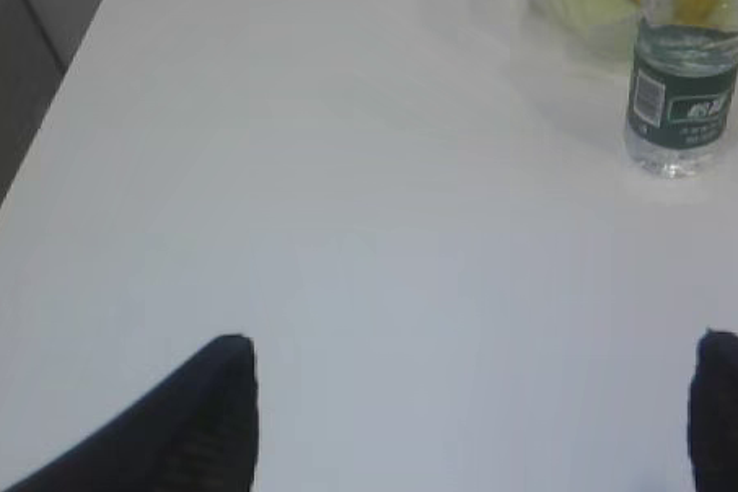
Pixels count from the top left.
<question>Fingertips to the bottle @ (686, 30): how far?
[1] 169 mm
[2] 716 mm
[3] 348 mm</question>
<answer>3</answer>
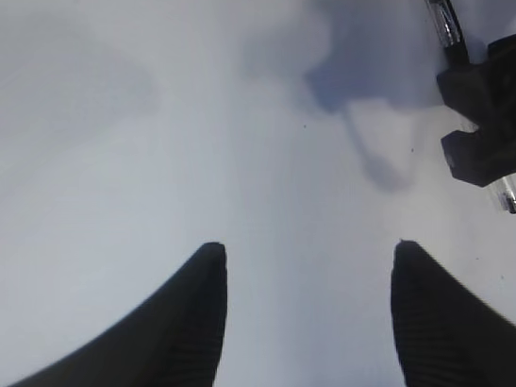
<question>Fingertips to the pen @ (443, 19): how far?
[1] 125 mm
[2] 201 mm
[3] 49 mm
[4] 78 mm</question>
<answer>2</answer>
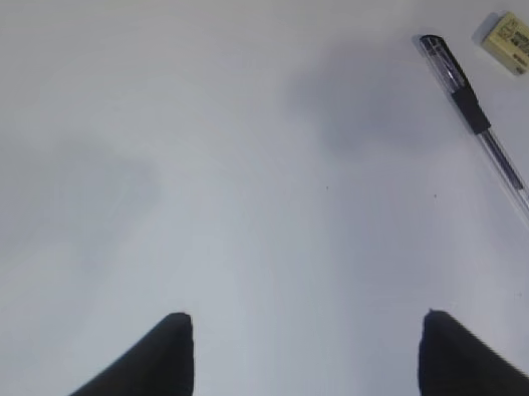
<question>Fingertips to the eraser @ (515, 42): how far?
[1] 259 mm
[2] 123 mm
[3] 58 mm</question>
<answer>1</answer>
